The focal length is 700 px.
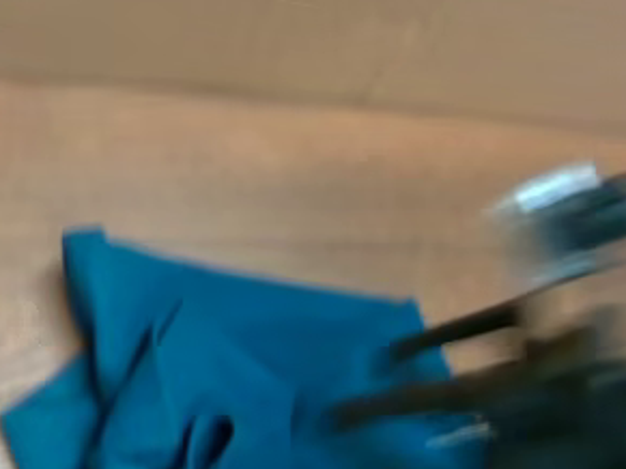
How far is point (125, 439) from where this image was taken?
1.356ft

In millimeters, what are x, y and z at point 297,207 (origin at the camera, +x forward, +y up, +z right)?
(659, 25, -16)

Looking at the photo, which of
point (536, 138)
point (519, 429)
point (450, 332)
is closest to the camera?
point (519, 429)

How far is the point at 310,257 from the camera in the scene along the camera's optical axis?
63.6 centimetres

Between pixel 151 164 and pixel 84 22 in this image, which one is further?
pixel 151 164

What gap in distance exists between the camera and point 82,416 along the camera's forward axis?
18.28 inches

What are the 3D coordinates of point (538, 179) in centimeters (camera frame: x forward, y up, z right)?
(80.2, 5.8, 23.5)

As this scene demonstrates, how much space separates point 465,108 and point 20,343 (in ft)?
1.753

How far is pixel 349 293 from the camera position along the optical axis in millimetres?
620

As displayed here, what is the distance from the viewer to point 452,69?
74.2cm

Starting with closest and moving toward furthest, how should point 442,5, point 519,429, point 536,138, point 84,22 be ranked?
point 519,429 → point 84,22 → point 442,5 → point 536,138

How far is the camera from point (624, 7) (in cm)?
72.2

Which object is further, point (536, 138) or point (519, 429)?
point (536, 138)

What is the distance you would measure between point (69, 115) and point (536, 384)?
0.484 meters

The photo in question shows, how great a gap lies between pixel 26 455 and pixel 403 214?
417 millimetres

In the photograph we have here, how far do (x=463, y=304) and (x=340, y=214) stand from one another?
139mm

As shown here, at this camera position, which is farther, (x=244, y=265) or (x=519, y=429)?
(x=244, y=265)

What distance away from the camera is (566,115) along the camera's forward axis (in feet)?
2.810

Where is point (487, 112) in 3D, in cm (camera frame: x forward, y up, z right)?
(81.8, 13.3, 18.6)

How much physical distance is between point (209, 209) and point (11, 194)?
171mm

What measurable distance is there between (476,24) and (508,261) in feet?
0.748

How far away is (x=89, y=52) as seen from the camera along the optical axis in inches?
23.71

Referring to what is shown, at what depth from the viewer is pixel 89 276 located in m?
0.465
